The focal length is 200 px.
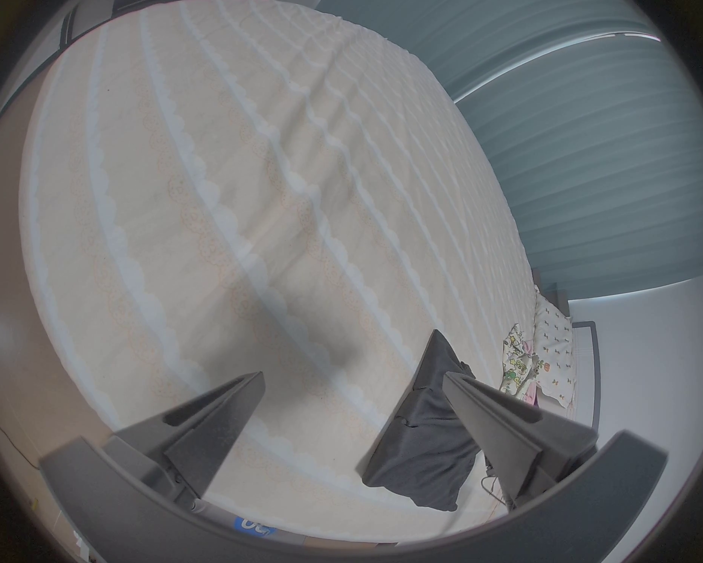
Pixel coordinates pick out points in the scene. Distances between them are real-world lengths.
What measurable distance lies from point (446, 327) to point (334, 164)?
26.9cm

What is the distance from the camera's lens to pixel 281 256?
148mm

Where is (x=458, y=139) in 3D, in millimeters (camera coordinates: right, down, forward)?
(363, -483, 524)

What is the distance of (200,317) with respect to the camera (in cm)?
11.0

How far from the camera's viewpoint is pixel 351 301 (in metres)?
0.184

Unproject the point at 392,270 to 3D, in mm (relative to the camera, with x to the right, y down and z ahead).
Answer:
(47, -12, 224)

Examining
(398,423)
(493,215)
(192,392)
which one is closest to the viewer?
(192,392)

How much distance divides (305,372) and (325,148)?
0.734 feet

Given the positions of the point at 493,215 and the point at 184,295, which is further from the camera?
the point at 493,215

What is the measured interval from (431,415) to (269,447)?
0.187 metres

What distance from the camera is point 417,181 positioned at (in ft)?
0.955

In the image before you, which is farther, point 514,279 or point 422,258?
point 514,279

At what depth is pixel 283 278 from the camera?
147 mm

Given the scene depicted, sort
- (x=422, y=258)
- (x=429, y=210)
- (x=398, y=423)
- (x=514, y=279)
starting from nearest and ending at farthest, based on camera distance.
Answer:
(x=398, y=423), (x=422, y=258), (x=429, y=210), (x=514, y=279)

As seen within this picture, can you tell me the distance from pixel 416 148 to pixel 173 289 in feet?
1.349

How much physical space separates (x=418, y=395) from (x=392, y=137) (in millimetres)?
378

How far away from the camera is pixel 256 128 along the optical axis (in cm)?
14.8

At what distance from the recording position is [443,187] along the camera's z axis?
0.347 meters

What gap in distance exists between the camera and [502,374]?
0.434 metres

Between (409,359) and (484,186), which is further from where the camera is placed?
(484,186)

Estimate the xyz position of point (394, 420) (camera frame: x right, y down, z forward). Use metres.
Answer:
(0.048, 0.156, 0.189)

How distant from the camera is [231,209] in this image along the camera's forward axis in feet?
0.427

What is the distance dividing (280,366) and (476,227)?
0.500 m
